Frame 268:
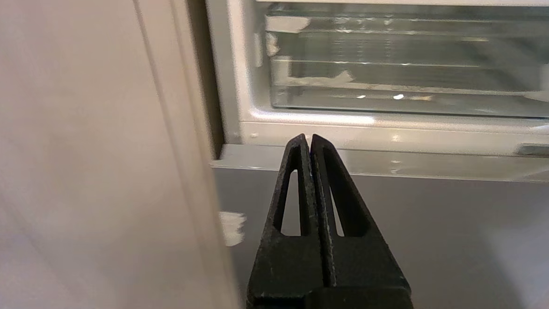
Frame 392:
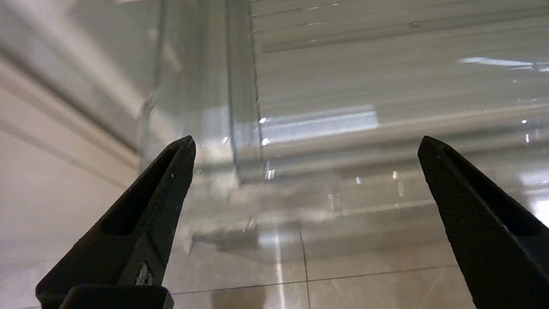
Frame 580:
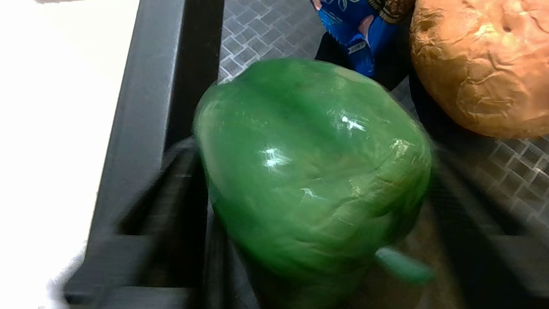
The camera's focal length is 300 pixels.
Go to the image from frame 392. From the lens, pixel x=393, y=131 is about 299 mm away.
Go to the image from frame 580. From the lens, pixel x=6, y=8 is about 219 mm away.
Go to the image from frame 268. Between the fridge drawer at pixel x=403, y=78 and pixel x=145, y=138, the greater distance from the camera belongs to pixel x=145, y=138.
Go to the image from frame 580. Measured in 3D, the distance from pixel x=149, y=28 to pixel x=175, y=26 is 16 mm.
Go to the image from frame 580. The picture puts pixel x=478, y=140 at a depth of 158 mm.
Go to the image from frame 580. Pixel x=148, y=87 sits 172 mm from the camera.
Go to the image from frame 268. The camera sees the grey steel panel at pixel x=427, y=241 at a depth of 484 mm.
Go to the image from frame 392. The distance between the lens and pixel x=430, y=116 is 291 mm.
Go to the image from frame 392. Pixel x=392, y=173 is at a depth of 318 mm.
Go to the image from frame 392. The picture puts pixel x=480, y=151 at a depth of 313 mm.
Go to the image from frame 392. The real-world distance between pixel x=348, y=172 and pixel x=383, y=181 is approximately 37 mm.
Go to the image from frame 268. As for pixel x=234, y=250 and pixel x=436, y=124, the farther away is pixel x=234, y=250.
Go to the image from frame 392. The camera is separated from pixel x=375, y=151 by 316 mm.
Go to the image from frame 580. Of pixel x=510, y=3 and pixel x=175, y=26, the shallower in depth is pixel x=510, y=3.
